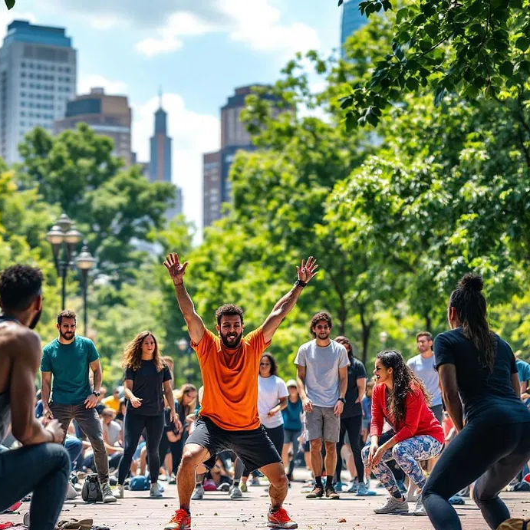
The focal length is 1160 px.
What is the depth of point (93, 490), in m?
13.781
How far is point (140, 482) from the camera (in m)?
16.188
